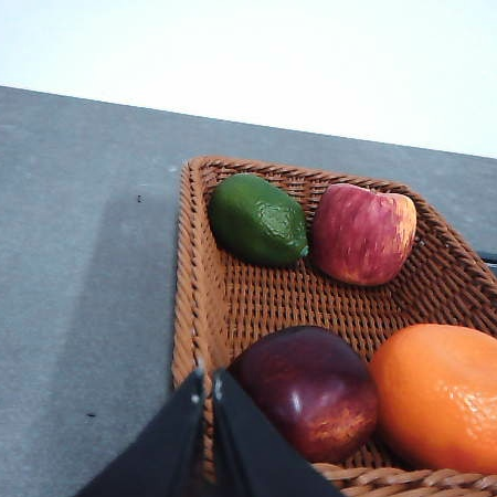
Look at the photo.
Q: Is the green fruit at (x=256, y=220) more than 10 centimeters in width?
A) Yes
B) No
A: B)
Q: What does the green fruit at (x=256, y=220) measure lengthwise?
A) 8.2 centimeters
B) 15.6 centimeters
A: A)
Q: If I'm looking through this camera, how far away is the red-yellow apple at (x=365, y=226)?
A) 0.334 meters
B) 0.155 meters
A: A)
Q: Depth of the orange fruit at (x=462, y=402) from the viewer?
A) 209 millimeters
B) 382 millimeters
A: A)
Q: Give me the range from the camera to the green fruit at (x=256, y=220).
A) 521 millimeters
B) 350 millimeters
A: B)
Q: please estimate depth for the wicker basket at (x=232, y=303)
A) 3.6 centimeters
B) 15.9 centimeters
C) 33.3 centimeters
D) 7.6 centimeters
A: C)
